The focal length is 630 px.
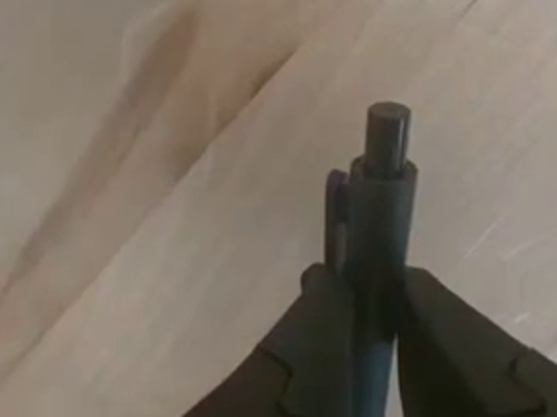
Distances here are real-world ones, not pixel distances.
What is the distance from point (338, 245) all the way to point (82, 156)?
1.86 inches

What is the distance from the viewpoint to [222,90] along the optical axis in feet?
0.348

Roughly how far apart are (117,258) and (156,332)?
20mm

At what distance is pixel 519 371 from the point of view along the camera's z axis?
0.224 ft

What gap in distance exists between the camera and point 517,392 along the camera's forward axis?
6.4cm

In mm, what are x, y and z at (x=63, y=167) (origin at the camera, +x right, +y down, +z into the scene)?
(-38, -7, 111)

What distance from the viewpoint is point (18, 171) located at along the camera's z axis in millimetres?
110

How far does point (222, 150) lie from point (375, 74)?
30 millimetres

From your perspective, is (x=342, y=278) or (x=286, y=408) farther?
(x=342, y=278)

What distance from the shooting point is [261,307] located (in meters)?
0.130

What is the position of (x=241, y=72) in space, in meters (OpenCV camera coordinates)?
(-0.006, -0.023, 0.105)

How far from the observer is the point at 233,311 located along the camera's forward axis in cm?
13.0

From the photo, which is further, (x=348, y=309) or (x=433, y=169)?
(x=433, y=169)

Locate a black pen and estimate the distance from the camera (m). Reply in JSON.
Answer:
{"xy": [377, 227], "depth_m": 0.094}

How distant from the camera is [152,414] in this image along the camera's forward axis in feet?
0.470

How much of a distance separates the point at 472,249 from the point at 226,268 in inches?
1.98

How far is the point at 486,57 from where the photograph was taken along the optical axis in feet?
0.350

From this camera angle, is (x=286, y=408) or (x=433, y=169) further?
(x=433, y=169)
